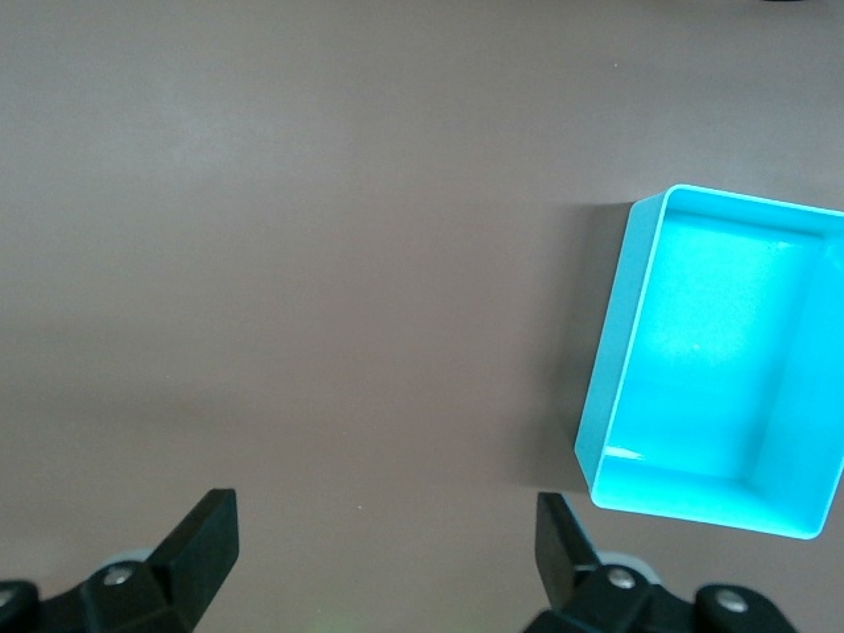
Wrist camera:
If the end effector travels 200 millimetres straight along where it's pointed, does it stop short of the cyan bin near (x=600, y=394)?
[1] Yes
[2] No
Answer:
[1] Yes
What's the sideways correction so the jaws line up with the cyan bin near (x=600, y=394)?
[1] left: 197 millimetres
[2] right: 197 millimetres
Answer:
[2] right: 197 millimetres
